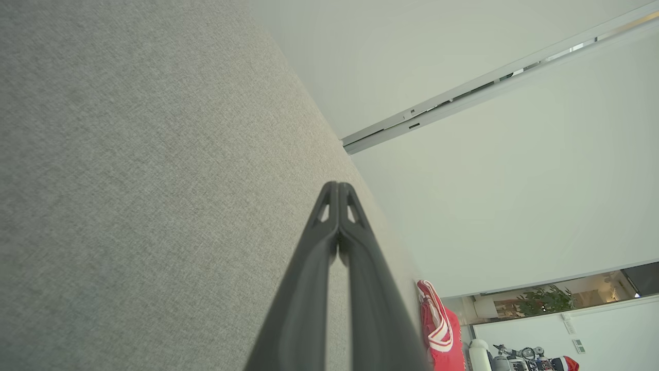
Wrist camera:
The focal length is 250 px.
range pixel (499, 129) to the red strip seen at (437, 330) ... 61 cm.
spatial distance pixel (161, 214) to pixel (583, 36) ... 91 cm.
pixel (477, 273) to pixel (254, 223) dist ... 125 cm.
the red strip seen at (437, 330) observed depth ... 49 cm.
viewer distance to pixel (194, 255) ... 17 cm.
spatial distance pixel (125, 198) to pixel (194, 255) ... 6 cm.
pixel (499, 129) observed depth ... 76 cm.
